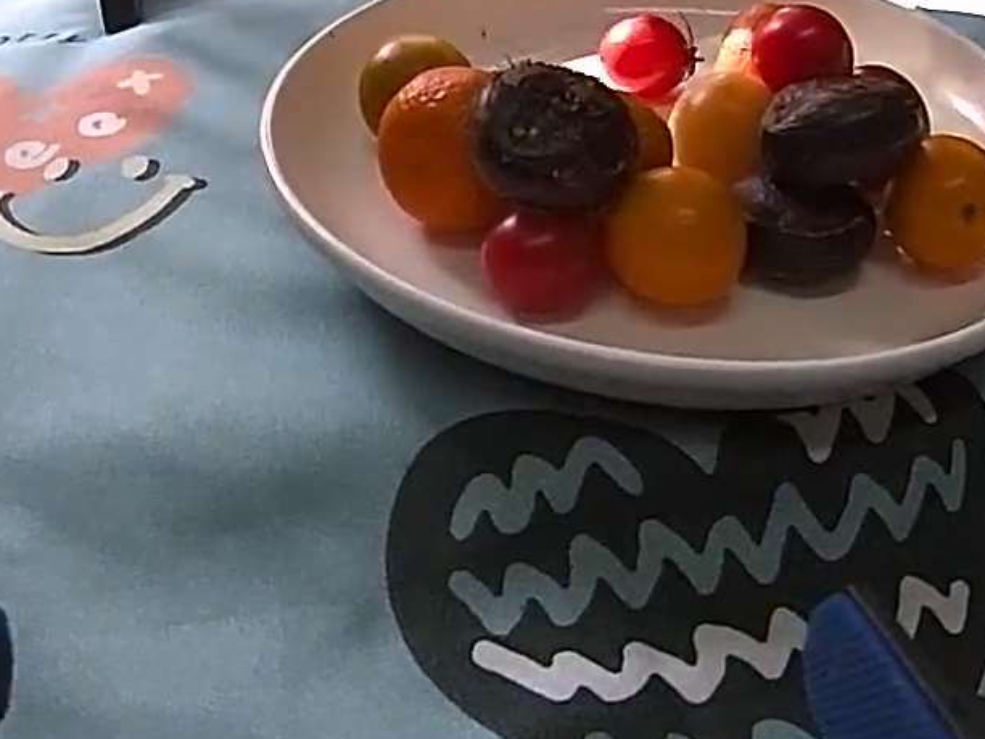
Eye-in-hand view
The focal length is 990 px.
Along the camera's left-right direction, which way would the yellow-orange tomato located at (953, 200) have to move to get farther from the orange located at (676, 222): right or left?
Options: right | left
right
Which way should a wrist camera swing, left or right, to re-center its view from the yellow-orange tomato located at (953, 200) to the orange located at (676, 222)?
Options: right | left
left
For someone behind the camera facing the same way, is the white plate located at (766, 330) on their left-hand side?
Options: yes | no
no
